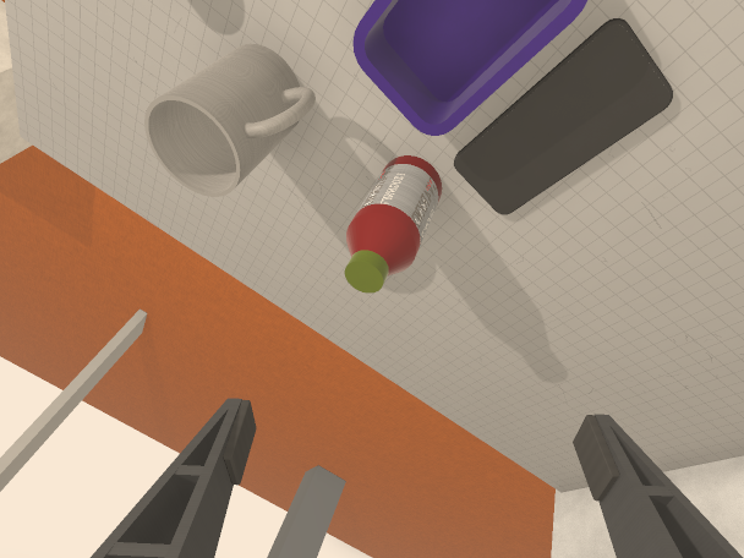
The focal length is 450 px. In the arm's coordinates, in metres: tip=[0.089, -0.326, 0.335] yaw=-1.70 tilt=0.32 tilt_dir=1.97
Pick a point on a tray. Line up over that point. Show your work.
Tray: at (453, 52)
Going straight down, the gripper lands at: (525, 60)
Gap right in the picture ≈ -0.051 m
Gap up in the picture ≈ -0.014 m
Picture right, in the arm's axes = (cos(yaw), sin(yaw)) = (cos(-1.70), sin(-1.70)) = (-0.129, -0.992)
Picture up, in the arm's axes = (-sin(yaw), cos(yaw)) = (0.992, -0.129)
Move = gap right * picture right + gap up * picture up = -0.051 * (-0.129, -0.992) + (-0.014) * (0.992, -0.129) = (-0.007, 0.052) m
Goal = tip + move = (0.089, -0.326) + (-0.007, 0.052) = (0.082, -0.274) m
Length of the move = sqrt((-0.007)^2 + 0.052^2) = 0.052 m
Lined up before the move (within 0.02 m)? 0.052 >= 0.02, so no
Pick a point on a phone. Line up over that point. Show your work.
Phone: at (565, 119)
Going straight down, the gripper lands at: (525, 60)
Gap right in the picture ≈ 0.037 m
Gap up in the picture ≈ -0.045 m
Picture right, in the arm's axes = (cos(yaw), sin(yaw)) = (cos(-1.70), sin(-1.70)) = (-0.129, -0.992)
Picture up, in the arm's axes = (-sin(yaw), cos(yaw)) = (0.992, -0.129)
Move = gap right * picture right + gap up * picture up = 0.037 * (-0.129, -0.992) + (-0.045) * (0.992, -0.129) = (-0.049, -0.031) m
Goal = tip + move = (0.089, -0.326) + (-0.049, -0.031) = (0.040, -0.357) m
Length of the move = sqrt((-0.049)^2 + (-0.031)^2) = 0.058 m
Lined up before the move (within 0.02 m)? 0.058 >= 0.02, so no
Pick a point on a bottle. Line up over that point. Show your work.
Bottle: at (392, 222)
Going straight down, the gripper lands at: (525, 60)
Gap right in the picture ≈ -0.064 m
Gap up in the picture ≈ -0.100 m
Picture right, in the arm's axes = (cos(yaw), sin(yaw)) = (cos(-1.70), sin(-1.70)) = (-0.129, -0.992)
Picture up, in the arm's axes = (-sin(yaw), cos(yaw)) = (0.992, -0.129)
Move = gap right * picture right + gap up * picture up = -0.064 * (-0.129, -0.992) + (-0.100) * (0.992, -0.129) = (-0.091, 0.076) m
Goal = tip + move = (0.089, -0.326) + (-0.091, 0.076) = (-0.002, -0.250) m
Length of the move = sqrt((-0.091)^2 + 0.076^2) = 0.119 m
Lined up before the move (within 0.02 m)? 0.119 >= 0.02, so no
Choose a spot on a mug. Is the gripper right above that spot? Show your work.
Mug: at (235, 109)
Going straight down, the gripper lands at: (525, 60)
Gap right in the picture ≈ -0.182 m
Gap up in the picture ≈ -0.041 m
Picture right, in the arm's axes = (cos(yaw), sin(yaw)) = (cos(-1.70), sin(-1.70)) = (-0.129, -0.992)
Picture up, in the arm's axes = (-sin(yaw), cos(yaw)) = (0.992, -0.129)
Move = gap right * picture right + gap up * picture up = -0.182 * (-0.129, -0.992) + (-0.041) * (0.992, -0.129) = (-0.017, 0.186) m
Goal = tip + move = (0.089, -0.326) + (-0.017, 0.186) = (0.072, -0.140) m
Length of the move = sqrt((-0.017)^2 + 0.186^2) = 0.187 m
Lined up (within 0.02 m)? 0.187 >= 0.02, so no
